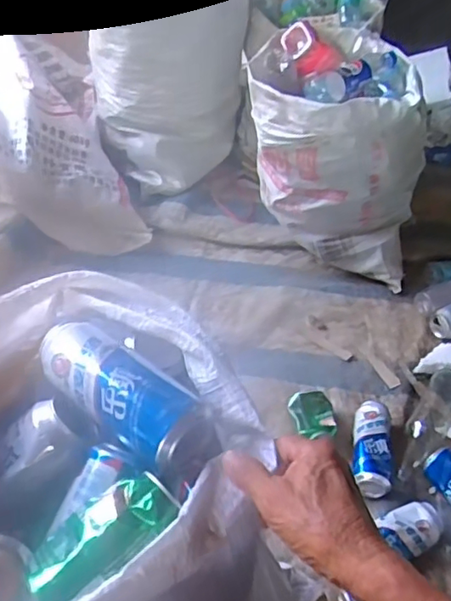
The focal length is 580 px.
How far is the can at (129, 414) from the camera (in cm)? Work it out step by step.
Opposite edges: (47, 332), (208, 460)
Physical size: about 17.7 cm
Size in pixels = sqrt((208 - 47)^2 + (460 - 332)^2) = 206 px
Distance = focal length * physical size / size in pixels = 580 * 17.7 / 206 = 49.8 cm
